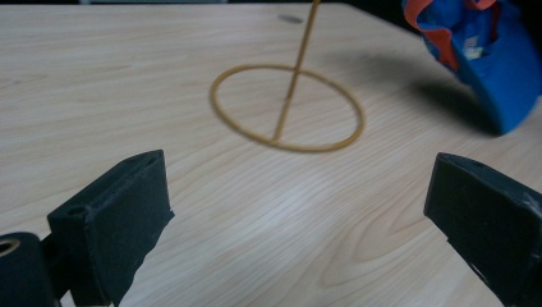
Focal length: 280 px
### Between point x=87, y=35 and point x=104, y=256, what's the distance? Answer in mm. Format: JSON
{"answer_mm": 363}

### From the camera, how far is point x=331, y=78? Answer in mm. Format: JSON
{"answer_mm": 356}

### How far is point x=459, y=129 from where the picture was taken? Answer in mm. Format: JSON
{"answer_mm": 314}

### does point x=303, y=196 sit further than 80 mm away from the lens
Format: JSON
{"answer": true}

### Report the depth value at point x=104, y=256. Answer in mm. Format: JSON
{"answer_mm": 60}

### From the camera's point of view, is point x=17, y=220 more than 300 mm away? Format: JSON
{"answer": false}

### Not the pixel distance, the real one: how far is point x=17, y=220 from point x=303, y=196? Answer in mm. Format: JSON
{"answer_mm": 169}

### Can you estimate how far point x=455, y=82 is from point x=459, y=129? Answer in mm. Format: JSON
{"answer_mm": 156}

